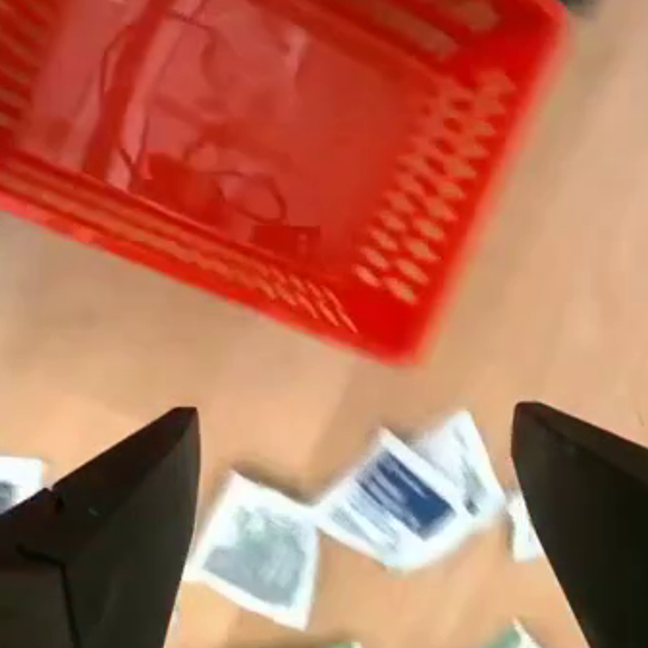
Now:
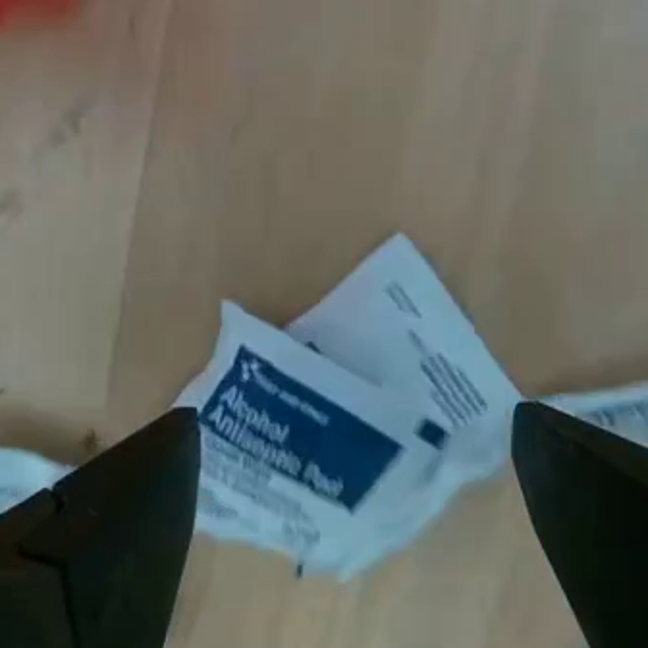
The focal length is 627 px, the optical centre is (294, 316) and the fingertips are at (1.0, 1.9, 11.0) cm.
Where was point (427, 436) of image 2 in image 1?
[466, 506]
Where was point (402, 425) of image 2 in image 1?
[455, 499]
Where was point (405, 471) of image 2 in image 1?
[454, 522]
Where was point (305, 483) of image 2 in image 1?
[404, 522]
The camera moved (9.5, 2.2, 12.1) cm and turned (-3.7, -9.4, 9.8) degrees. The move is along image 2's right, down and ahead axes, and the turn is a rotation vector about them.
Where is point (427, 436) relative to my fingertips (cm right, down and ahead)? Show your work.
Same point in image 1: (466, 506)
Lens distortion: small
Without the rotation = (466, 506) rotated by (3.7, 9.4, -9.8) degrees = (607, 431)
Parallax in x = 607 - 427 = 180 px
Pixels from centre = 607 - 294 = 313 px
Depth = (focal length × move right - pixels from centre × move ahead) / parallax = (627 × 9.5 - 313 × 12.1) / 180 = (5956.5 - 3787.3) / 180 = 2169.2 / 180 = 12.1 cm
Right of the camera = (x - centre x) × depth / focal length = (427 - 294) × 12.1 / 627 = 2.6 cm
Down from the camera = (y - centre y) × depth / focal length = (436 - 316) × 12.1 / 627 = 2.3 cm
From the fingertips = (right, down, depth) - fingertips = (2.6, 2.3, 12.1) - (1.0, 1.9, 11.0) = (1.6, 0.4, 1.1) cm
Would closing now pinch that exact spot? maybe
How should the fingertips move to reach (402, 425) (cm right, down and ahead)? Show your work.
Same point in image 1: (455, 499)
Lens distortion: small
Without the rotation = (455, 499) rotated by (3.7, 9.4, -9.8) degrees = (594, 426)
Parallax in x = 594 - 402 = 192 px
Pixels from centre = 594 - 294 = 300 px
Depth = (focal length × move right - pixels from centre × move ahead) / parallax = (627 × 9.5 - 300 × 12.1) / 192 = (5956.5 - 3630) / 192 = 2326.5 / 192 = 12.1 cm
Right of the camera = (x - centre x) × depth / focal length = (402 - 294) × 12.1 / 627 = 2.1 cm
Down from the camera = (y - centre y) × depth / focal length = (425 - 316) × 12.1 / 627 = 2.1 cm
From the fingertips = (right, down, depth) - fingertips = (2.1, 2.1, 12.1) - (1.0, 1.9, 11.0) = (1.1, 0.2, 1.1) cm
Would closing now pinch that exact spot? maybe
